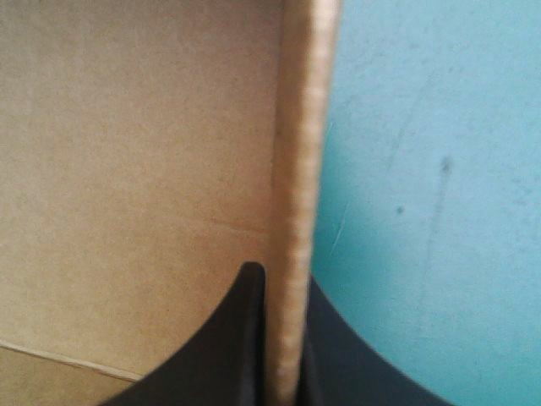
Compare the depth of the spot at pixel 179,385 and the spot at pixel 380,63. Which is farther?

spot at pixel 380,63

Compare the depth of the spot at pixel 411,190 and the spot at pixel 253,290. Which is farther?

spot at pixel 411,190

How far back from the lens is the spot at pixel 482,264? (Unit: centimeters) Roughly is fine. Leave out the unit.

25

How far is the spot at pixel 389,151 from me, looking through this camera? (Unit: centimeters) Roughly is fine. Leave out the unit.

26

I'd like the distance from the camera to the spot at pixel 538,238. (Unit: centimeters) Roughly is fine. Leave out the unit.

24

